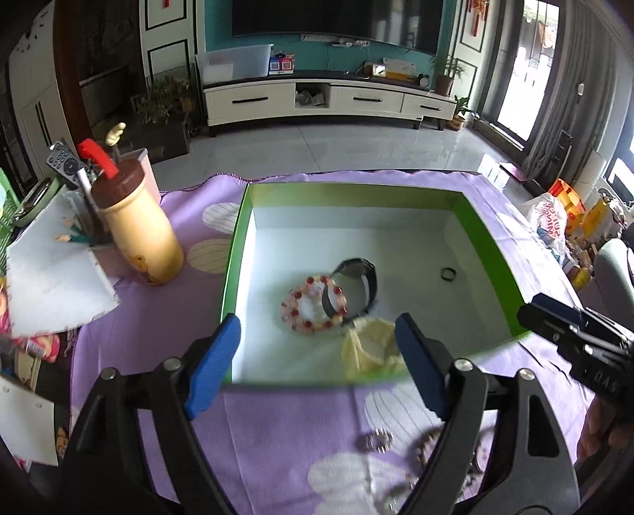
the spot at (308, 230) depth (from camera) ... 31.0 cm
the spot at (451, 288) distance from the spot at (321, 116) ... 170.9 cm
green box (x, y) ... (233, 253)
